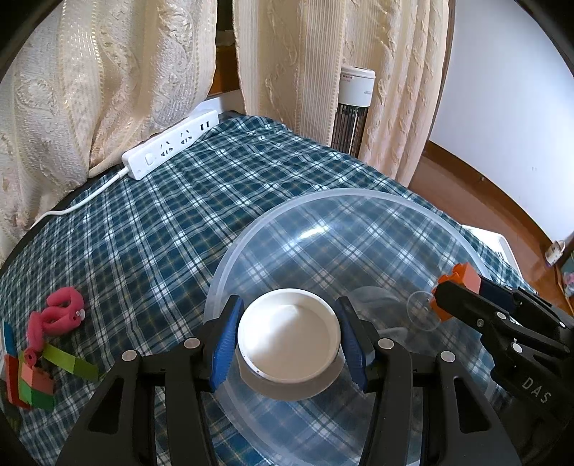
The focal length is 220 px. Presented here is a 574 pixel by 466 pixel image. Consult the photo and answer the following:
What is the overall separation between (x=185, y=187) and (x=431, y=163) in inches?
93.35

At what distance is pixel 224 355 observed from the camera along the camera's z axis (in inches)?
3.14

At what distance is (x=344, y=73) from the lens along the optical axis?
37.7cm

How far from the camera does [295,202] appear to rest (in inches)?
7.18

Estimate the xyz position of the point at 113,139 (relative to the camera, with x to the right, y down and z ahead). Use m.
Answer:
(-0.297, -0.177, 0.258)

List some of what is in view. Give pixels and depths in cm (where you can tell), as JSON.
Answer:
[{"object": "small white dish", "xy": [289, 339], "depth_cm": 9.7}, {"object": "clear plastic bowl", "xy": [359, 222]}, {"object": "plaid-covered table", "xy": [172, 201], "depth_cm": 23.2}]

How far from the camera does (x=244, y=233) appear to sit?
0.160 m

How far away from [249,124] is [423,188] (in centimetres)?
168.4

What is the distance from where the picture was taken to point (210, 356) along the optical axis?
70 mm

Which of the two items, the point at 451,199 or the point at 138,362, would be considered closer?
the point at 138,362

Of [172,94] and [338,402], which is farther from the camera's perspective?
[172,94]

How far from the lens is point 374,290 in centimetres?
16.5

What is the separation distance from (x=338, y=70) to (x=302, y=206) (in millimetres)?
360

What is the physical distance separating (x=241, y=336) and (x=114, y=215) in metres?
0.252

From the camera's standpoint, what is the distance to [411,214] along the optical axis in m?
0.195

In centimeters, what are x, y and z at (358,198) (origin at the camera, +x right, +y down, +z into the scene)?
(6.6, -4.1, 19.7)

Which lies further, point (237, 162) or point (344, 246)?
point (237, 162)

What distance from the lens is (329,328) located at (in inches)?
3.93
